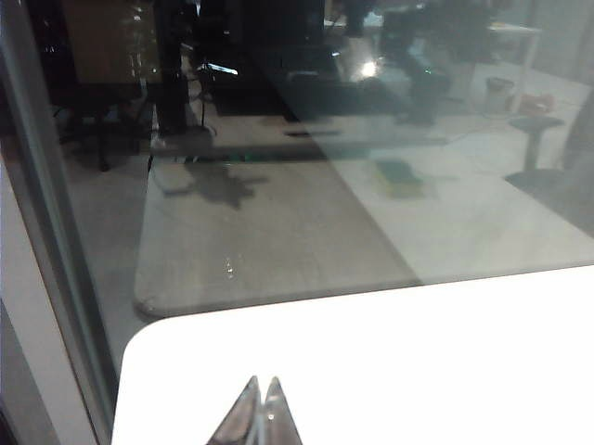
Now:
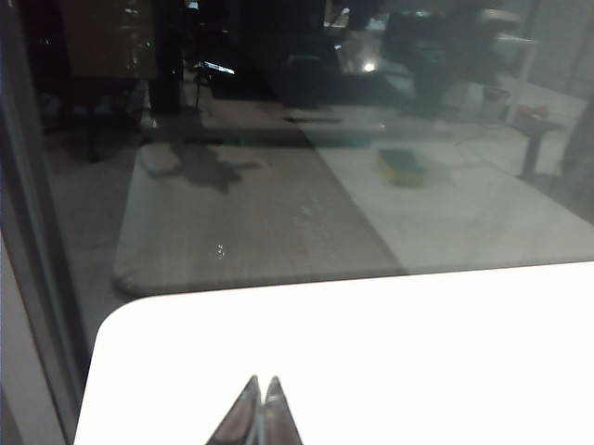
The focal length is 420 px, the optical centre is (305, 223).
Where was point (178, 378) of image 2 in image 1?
[196, 393]
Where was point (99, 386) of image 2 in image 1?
[129, 402]
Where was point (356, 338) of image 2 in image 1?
[353, 351]
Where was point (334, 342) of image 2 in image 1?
[333, 355]
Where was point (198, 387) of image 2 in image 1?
[214, 401]
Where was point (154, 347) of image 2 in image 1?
[174, 365]
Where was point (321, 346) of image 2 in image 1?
[322, 359]
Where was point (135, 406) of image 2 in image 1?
[160, 419]
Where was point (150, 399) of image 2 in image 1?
[173, 412]
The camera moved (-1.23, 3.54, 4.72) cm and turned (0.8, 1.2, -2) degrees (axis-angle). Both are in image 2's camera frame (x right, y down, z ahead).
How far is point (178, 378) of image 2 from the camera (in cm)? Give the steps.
Match in image 1: (196, 393)
Lens distortion: small
With the camera's turn undone = (196, 393) rotated by (-0.8, -1.2, 2) degrees = (180, 397)
Disparity in y = 397 − 378 = 19 px
Pixels from centre = 397 − 223 = 174 px
Depth = (focal length × move down − pixels from centre × move ahead) ÷ disparity = (420 × 3.54 − 174 × 4.72) ÷ 19 = (1486.8 − 821.28) ÷ 19 = 665.52 ÷ 19 = 35.0 cm
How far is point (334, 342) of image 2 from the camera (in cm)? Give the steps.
Match in image 1: (333, 355)
Lens distortion: small
With the camera's turn undone = (333, 355) rotated by (-0.8, -1.2, 2) degrees = (320, 362)
Disparity in y = 362 − 342 = 20 px
Pixels from centre = 362 − 223 = 139 px
Depth = (focal length × move down − pixels from centre × move ahead) ÷ disparity = (420 × 3.54 − 139 × 4.72) ÷ 20 = (1486.8 − 656.08) ÷ 20 = 830.72 ÷ 20 = 41.5 cm
